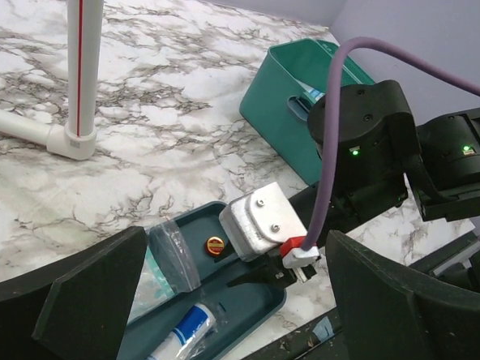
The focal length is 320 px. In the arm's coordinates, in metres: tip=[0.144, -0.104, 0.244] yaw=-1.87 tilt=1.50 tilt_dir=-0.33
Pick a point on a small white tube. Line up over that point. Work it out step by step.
Small white tube: at (80, 126)
Where the gripper would land: (143, 337)
Gap right in the picture: about -0.115 m
Gap up in the picture: about 0.189 m
Picture right, in the arm's axes = (cos(yaw), sin(yaw)) = (cos(-1.87), sin(-1.87)) = (-0.295, -0.956)
Picture up, in the arm's axes = (-sin(yaw), cos(yaw)) = (0.956, -0.295)
Move = gap right * picture right + gap up * picture up = -0.115 * (-0.295, -0.956) + 0.189 * (0.956, -0.295) = (0.215, 0.054) m
Target = tip + move = (0.144, -0.104) + (0.215, 0.054) = (0.359, -0.050) m
Length of the move = sqrt(0.215^2 + 0.054^2) = 0.222 m
Lined up to begin with (within 0.02 m)? 0.222 >= 0.02, so no
